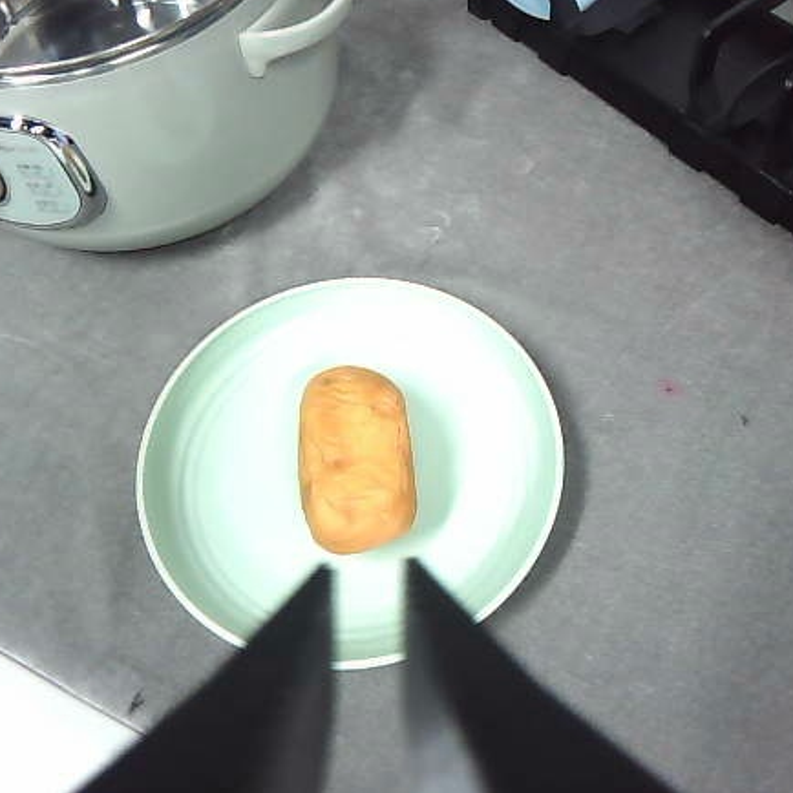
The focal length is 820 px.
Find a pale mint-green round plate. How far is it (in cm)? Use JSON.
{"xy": [231, 547], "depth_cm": 38.8}
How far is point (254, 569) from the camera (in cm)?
38.2
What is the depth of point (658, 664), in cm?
35.0
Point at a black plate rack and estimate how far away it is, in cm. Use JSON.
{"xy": [759, 99], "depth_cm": 47.4}
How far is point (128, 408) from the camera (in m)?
0.440
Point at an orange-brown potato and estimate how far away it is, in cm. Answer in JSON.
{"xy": [357, 475], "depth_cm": 34.5}
